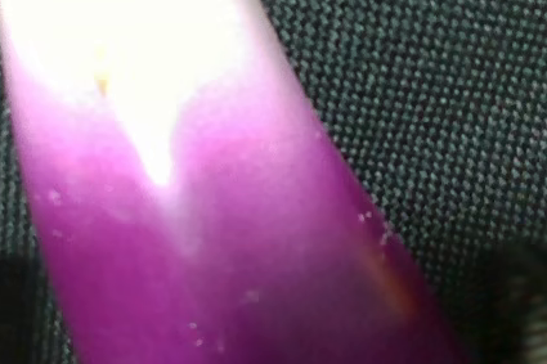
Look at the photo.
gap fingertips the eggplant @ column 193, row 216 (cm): 4
